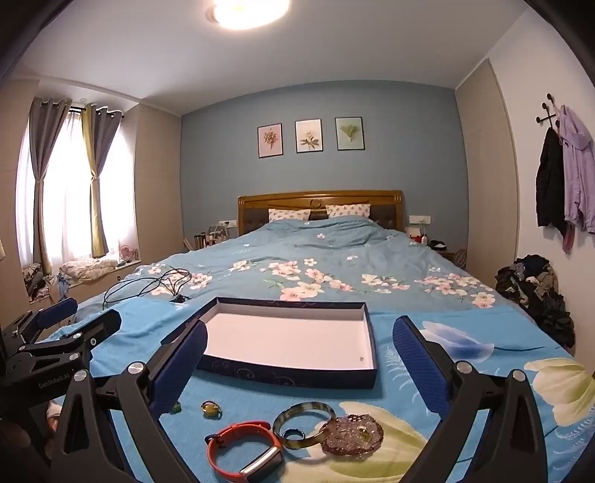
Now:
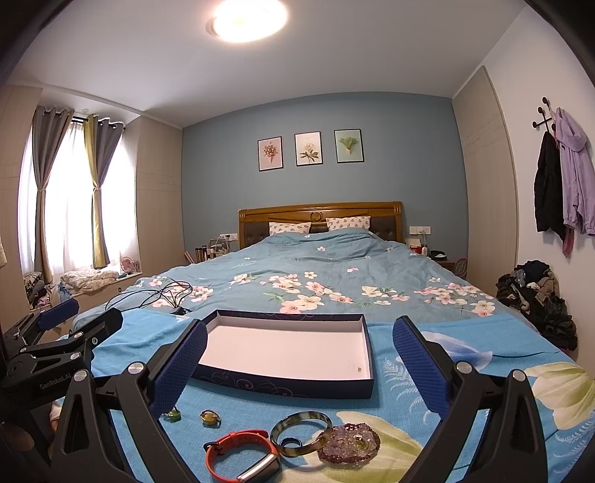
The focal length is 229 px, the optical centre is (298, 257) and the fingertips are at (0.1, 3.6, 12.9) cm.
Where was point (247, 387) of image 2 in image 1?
[248, 376]
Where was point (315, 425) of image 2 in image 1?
[318, 416]
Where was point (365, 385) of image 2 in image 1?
[368, 374]
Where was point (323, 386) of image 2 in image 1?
[326, 376]
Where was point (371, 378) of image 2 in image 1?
[374, 368]
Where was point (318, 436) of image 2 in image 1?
[321, 427]
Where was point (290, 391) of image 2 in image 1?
[292, 380]
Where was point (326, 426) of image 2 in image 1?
[329, 417]
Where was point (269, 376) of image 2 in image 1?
[270, 366]
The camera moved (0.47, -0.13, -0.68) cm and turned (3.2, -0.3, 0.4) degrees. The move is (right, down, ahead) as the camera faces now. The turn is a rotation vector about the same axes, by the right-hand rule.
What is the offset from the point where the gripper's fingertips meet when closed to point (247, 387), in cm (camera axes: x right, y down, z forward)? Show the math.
Match in image 1: (248, 376)
Lens distortion: too large to triangulate
Estimated depth ≈ 25.1 cm
Right of the camera ≈ -6.5 cm
Down from the camera ≈ 16.4 cm
From the fingertips = (right, down, depth) - fingertips = (-6.5, 16.4, 25.1) - (0.1, 3.6, 12.9) = (-6.6, 12.8, 12.2) cm
Between the fingers? no
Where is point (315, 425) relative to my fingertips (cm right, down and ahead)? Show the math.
Match in image 1: (318, 416)
Lens distortion: too large to triangulate
Estimated depth ≈ 19.2 cm
Right of the camera ≈ 1.8 cm
Down from the camera ≈ 17.7 cm
From the fingertips = (right, down, depth) - fingertips = (1.8, 17.7, 19.2) - (0.1, 3.6, 12.9) = (1.7, 14.1, 6.3) cm
Between the fingers? no
